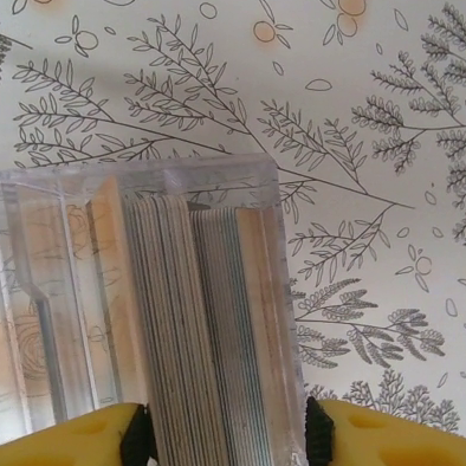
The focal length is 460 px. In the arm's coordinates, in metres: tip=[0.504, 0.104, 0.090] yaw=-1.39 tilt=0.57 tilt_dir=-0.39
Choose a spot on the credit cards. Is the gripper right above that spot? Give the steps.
Credit cards: at (195, 342)
Where the gripper would land: (209, 405)
Error right in the picture: about -0.004 m
Error up in the picture: about 0.014 m
Picture right, in the arm's axes = (cos(yaw), sin(yaw)) = (cos(-1.39), sin(-1.39)) = (0.180, -0.984)
Picture up, in the arm's axes = (-sin(yaw), cos(yaw)) = (0.984, 0.180)
Move = error right * picture right + error up * picture up = -0.004 * (0.180, -0.984) + 0.014 * (0.984, 0.180) = (0.013, 0.006) m
Goal = tip + move = (0.504, 0.104) + (0.013, 0.006) = (0.517, 0.110) m
Distance to move = sqrt(0.013^2 + 0.006^2) = 0.014 m
Lined up (within 0.02 m)? 0.014 < 0.02, so yes
